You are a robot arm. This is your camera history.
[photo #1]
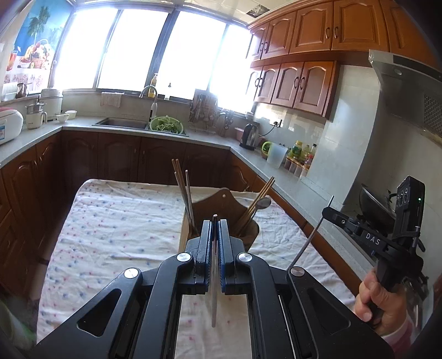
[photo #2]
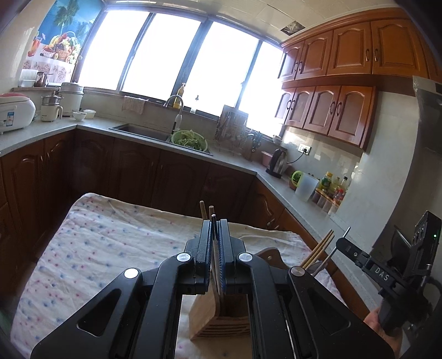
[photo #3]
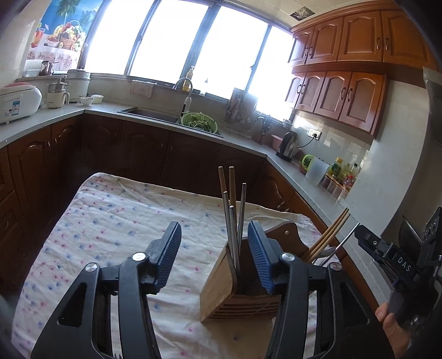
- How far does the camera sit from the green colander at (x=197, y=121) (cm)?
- Close to 132 cm.
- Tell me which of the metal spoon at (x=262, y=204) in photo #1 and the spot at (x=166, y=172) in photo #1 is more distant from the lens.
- It would be the spot at (x=166, y=172) in photo #1.
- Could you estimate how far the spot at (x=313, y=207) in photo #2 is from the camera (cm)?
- I'd say 90 cm.
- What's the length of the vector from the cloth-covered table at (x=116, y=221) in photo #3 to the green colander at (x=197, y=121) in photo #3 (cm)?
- Somewhere around 115 cm.
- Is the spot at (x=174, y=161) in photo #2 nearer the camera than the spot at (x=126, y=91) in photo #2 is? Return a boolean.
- True
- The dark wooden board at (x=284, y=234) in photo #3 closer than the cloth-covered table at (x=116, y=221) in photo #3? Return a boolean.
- True
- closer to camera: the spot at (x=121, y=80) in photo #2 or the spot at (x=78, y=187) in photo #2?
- That's the spot at (x=78, y=187) in photo #2.
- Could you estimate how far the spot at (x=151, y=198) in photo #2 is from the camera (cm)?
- 122 cm from the camera.
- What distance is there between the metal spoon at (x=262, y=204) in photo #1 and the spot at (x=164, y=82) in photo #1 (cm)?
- Somewhere around 173 cm.
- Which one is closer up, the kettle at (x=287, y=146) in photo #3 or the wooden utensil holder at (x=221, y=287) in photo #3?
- That's the wooden utensil holder.
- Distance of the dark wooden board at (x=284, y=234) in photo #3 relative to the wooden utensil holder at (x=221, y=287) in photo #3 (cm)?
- Somewhere around 10 cm.
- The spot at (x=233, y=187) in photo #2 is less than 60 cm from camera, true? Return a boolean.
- False
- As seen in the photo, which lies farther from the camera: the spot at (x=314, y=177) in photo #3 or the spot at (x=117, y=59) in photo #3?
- Probably the spot at (x=117, y=59) in photo #3.
